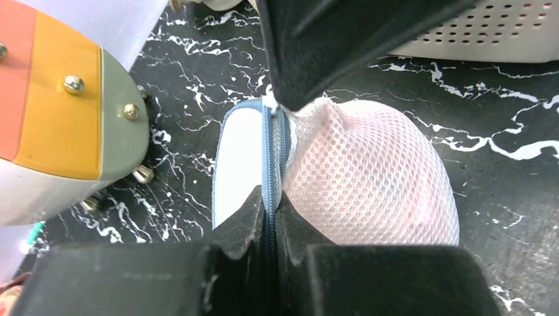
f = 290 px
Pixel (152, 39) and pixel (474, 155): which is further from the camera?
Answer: pixel (152, 39)
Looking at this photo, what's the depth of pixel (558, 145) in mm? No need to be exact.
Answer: 224
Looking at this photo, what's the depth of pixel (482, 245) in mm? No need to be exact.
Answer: 228
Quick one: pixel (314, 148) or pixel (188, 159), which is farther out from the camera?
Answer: pixel (188, 159)
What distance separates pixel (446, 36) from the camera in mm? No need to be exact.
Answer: 240
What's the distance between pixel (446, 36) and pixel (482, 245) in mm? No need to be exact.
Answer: 177
